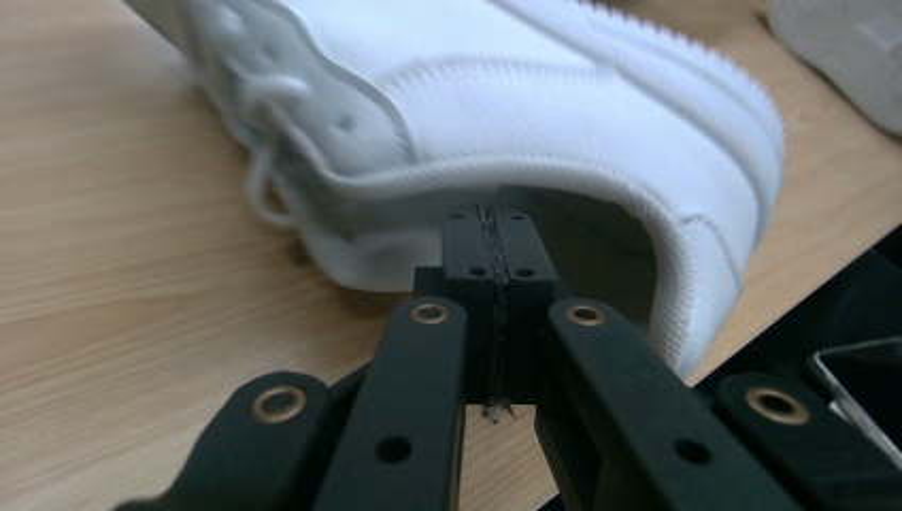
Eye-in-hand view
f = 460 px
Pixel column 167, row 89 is zero millimetres above the table.
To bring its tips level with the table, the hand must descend forty-six millimetres.
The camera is one hundred thirty-three millimetres above the table.
